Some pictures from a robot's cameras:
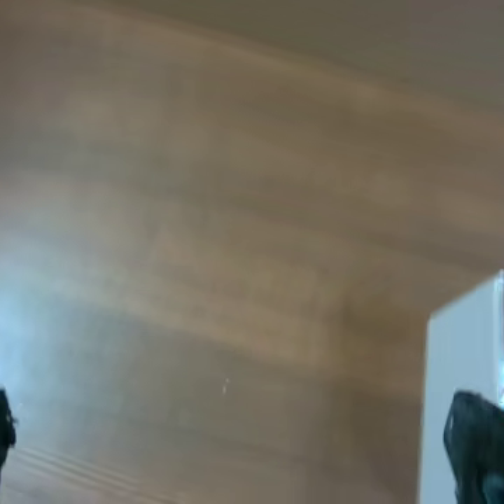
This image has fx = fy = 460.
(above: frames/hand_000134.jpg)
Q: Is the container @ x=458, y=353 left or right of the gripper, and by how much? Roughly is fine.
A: 0.18 m right
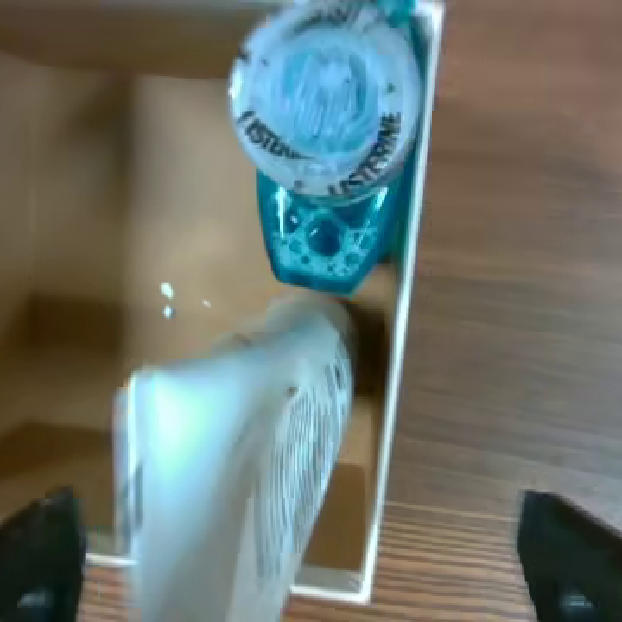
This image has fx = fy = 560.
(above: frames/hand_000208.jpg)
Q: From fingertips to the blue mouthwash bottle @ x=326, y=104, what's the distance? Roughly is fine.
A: Approx. 0.08 m
